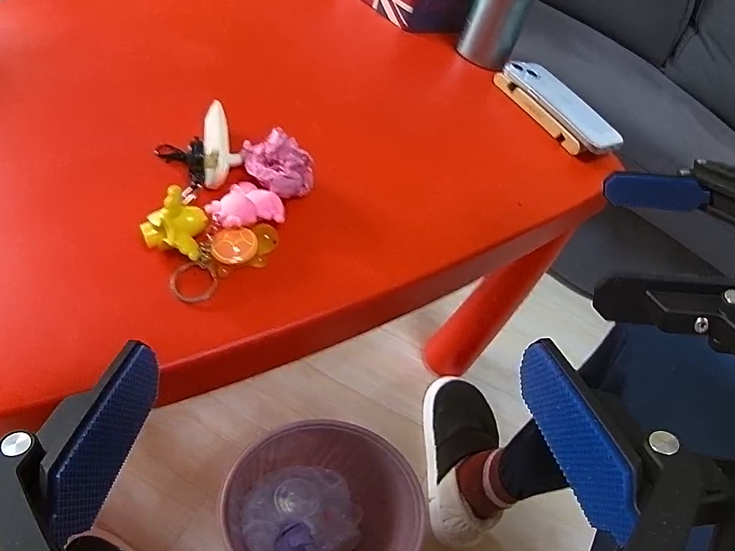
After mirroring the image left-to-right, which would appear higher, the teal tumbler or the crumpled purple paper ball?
the teal tumbler

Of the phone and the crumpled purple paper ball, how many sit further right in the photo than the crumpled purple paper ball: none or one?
one

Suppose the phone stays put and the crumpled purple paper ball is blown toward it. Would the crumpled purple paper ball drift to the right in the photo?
yes

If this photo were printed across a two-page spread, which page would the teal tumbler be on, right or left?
right

